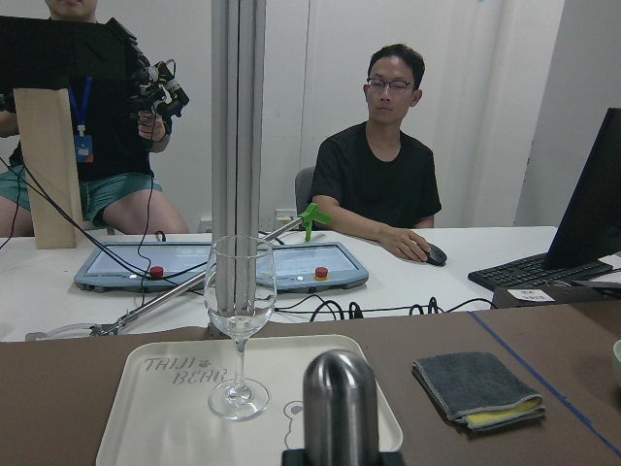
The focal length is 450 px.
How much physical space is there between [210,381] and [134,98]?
3.027 feet

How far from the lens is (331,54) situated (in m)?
2.464

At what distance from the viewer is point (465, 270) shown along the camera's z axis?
1206 mm

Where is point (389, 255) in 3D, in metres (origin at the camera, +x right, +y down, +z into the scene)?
(0.220, 0.057, 1.266)

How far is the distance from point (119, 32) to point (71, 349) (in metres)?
0.774

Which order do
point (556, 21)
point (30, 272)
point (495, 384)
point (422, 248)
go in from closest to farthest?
point (495, 384), point (30, 272), point (422, 248), point (556, 21)

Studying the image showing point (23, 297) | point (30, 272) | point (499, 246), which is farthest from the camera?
point (499, 246)

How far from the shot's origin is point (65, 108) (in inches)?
43.71

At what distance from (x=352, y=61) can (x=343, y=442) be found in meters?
2.579

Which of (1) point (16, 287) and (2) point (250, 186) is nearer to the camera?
(2) point (250, 186)

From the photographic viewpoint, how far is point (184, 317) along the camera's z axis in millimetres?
893

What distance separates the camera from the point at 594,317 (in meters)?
0.783

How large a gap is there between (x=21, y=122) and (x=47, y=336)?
22.27 inches

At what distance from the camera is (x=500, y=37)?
2.261 meters

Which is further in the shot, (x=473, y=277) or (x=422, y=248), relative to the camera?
(x=422, y=248)

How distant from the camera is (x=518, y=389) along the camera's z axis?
56.0 cm

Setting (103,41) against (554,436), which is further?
(103,41)

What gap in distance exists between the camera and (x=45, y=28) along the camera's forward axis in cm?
99.5

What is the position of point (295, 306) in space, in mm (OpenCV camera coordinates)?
(-33, 151, 965)

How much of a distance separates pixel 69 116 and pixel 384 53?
0.955 m

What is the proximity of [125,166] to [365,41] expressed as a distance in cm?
154.7

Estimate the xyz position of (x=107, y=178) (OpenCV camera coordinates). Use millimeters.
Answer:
(-687, -194, 1521)

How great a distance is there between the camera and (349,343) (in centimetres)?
65.1
